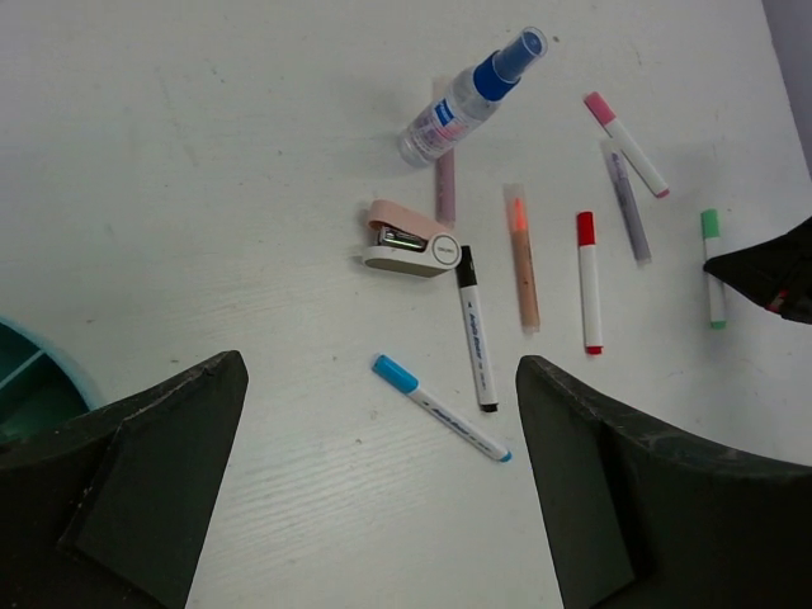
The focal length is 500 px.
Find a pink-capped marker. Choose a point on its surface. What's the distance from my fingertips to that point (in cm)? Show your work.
Where the fingertips would meet: pixel (378, 365), depth ≈ 14.9 cm
Pink-capped marker: pixel (604, 114), depth ≈ 45.7 cm
Forward = object depth - fingertip depth = 45.7 - 14.9 = 30.8 cm
Right of the fingertips ≈ 19.7 cm
Down from the fingertips ≈ -19.7 cm
Distance = √(forward² + right² + down²) = √(30.8² + 19.7² + (-19.7)²) = 41.5 cm
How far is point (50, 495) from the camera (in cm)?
6.9
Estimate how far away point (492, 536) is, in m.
0.351
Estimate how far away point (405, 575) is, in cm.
32.0
